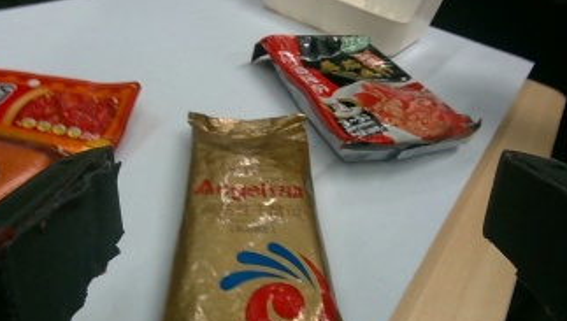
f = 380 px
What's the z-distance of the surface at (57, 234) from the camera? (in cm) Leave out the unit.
6.3
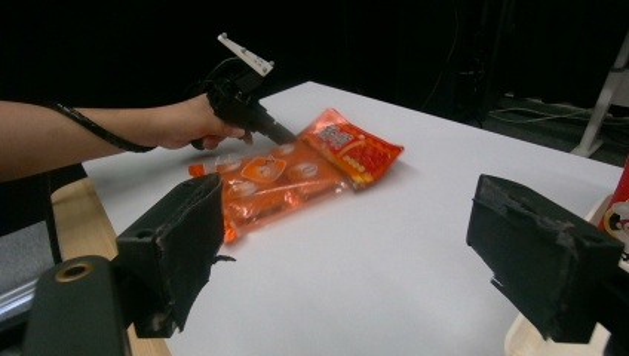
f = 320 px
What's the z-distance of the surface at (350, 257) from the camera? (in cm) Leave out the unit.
31.4
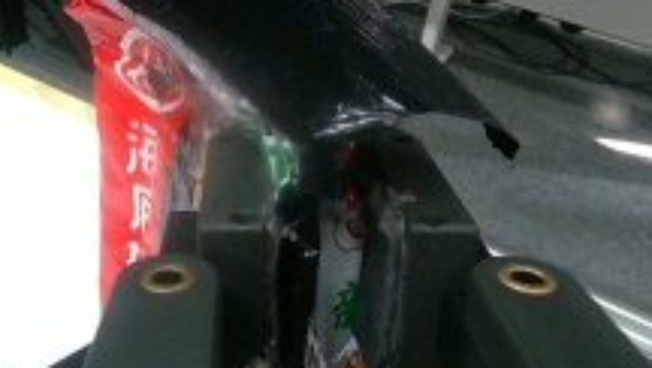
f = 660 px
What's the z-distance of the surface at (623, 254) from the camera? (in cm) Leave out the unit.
140.2
